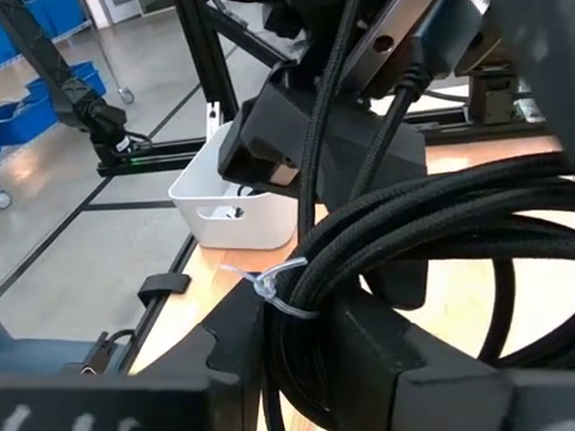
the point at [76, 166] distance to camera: 2916 millimeters
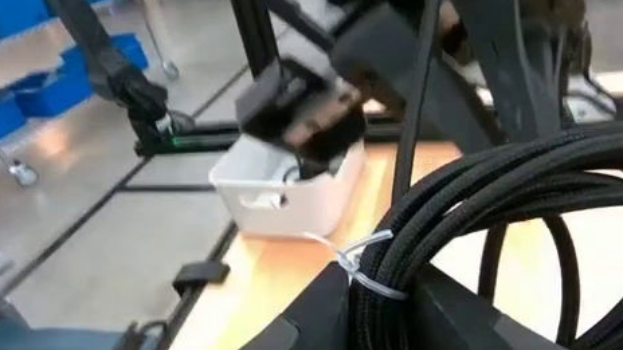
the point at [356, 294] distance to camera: 88 millimeters
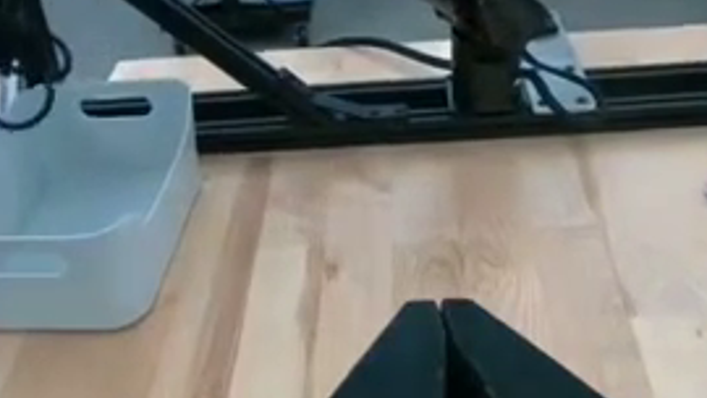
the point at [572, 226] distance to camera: 577 millimeters
